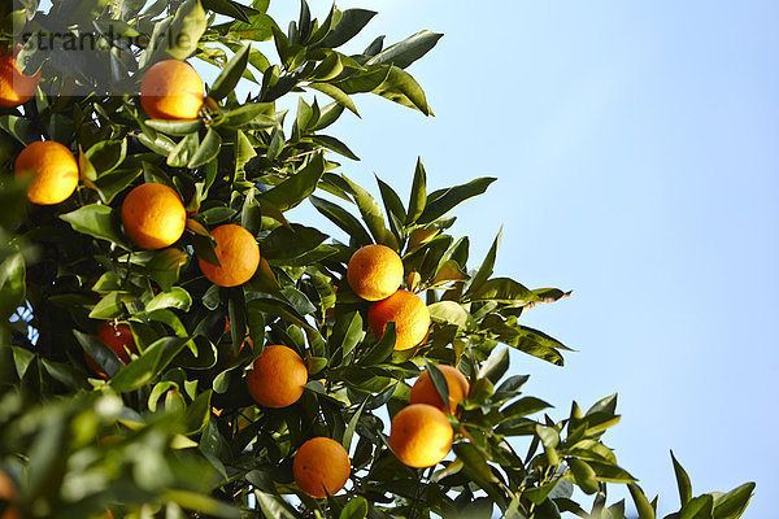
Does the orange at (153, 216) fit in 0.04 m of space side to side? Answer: Nope
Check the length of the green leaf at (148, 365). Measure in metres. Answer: 0.082 m
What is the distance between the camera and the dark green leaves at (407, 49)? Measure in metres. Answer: 1.456 m
